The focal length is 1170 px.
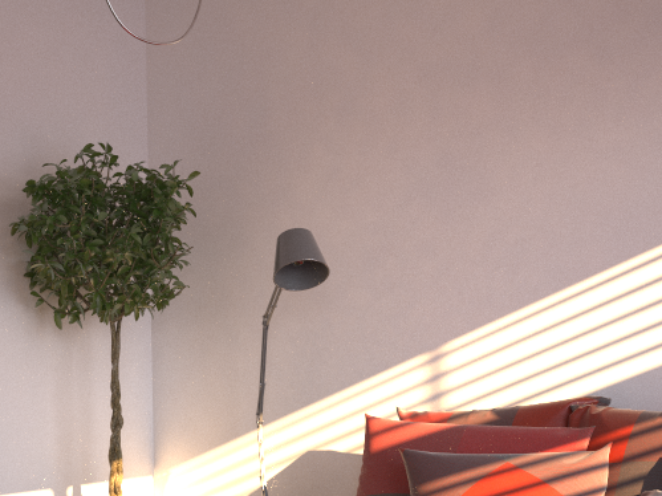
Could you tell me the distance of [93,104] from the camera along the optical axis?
5.14 meters

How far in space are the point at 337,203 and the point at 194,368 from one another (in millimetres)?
1026

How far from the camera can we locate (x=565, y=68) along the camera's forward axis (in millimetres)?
4172

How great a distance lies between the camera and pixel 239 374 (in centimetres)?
498

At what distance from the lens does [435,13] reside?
450 centimetres

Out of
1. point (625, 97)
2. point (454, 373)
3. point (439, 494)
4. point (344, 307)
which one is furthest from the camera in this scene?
point (344, 307)

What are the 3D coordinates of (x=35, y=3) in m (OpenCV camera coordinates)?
(-1.23, -1.01, 4.92)

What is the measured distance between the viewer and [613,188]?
404 centimetres

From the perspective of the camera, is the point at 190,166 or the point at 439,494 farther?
the point at 190,166

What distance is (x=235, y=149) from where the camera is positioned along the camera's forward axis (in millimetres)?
5061

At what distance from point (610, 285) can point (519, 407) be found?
500 millimetres

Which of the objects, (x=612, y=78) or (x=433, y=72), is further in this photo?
(x=433, y=72)

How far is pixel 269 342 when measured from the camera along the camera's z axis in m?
4.89

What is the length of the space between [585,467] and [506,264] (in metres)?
1.00

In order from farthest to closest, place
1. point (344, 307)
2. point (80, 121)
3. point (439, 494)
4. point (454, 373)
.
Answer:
point (80, 121), point (344, 307), point (454, 373), point (439, 494)

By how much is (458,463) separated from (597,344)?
31.5 inches

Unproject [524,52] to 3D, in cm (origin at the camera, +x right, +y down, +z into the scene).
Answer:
(66, -66, 427)

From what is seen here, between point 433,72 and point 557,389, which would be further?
point 433,72

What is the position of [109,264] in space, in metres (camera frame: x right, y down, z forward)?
(-0.88, 0.06, 4.65)

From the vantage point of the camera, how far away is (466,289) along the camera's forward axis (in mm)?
4349

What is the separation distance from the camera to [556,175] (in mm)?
4167

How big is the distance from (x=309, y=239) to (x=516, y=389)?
2.98 feet

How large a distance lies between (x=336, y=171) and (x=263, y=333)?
0.71m
